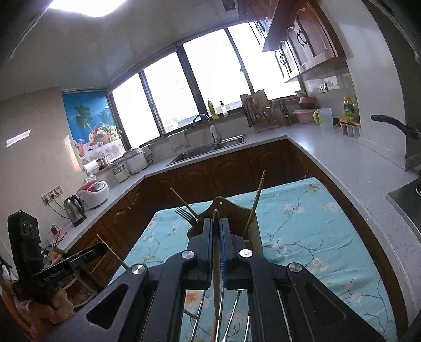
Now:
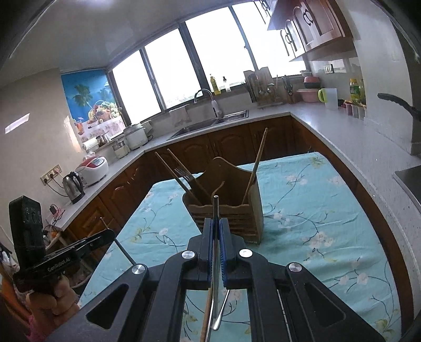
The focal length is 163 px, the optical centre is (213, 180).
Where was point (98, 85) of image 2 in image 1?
[99, 107]
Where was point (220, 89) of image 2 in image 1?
[217, 113]
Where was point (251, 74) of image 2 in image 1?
[247, 98]
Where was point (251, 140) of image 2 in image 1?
[250, 165]
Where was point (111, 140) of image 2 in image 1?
[111, 163]
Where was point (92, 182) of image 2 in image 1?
[93, 205]
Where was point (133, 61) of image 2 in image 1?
[132, 83]
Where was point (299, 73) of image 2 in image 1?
[294, 93]
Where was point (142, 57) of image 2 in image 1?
[141, 80]
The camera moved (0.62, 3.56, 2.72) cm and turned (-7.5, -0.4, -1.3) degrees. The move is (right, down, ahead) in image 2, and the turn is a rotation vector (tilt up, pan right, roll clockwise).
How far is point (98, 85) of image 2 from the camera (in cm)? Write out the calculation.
Match in image 1: (99, 107)
Lens distortion: too large to triangulate
Depth by eye ≈ 155.7 cm
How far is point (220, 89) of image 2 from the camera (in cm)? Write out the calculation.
Match in image 1: (217, 113)
Lens distortion: too large to triangulate
Depth by eye ≈ 158.8 cm
